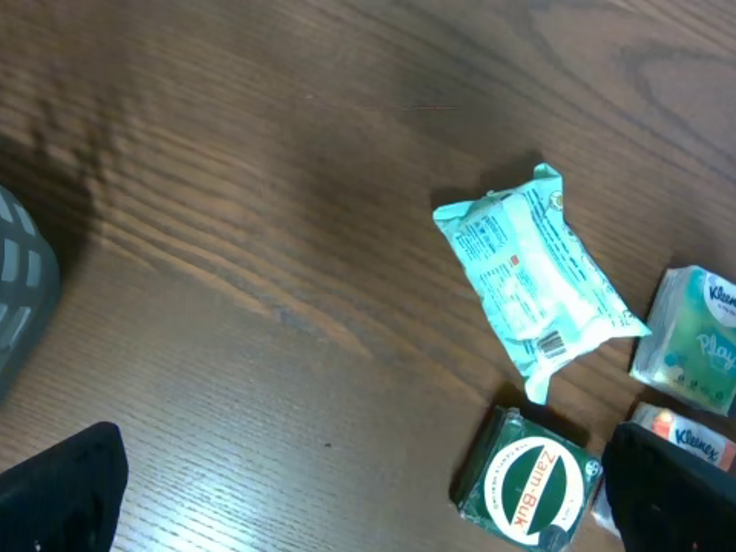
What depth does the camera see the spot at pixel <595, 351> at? 12.2 in
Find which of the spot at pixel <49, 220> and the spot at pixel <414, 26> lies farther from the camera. the spot at pixel <414, 26>
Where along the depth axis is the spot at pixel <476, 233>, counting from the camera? 11.2 in
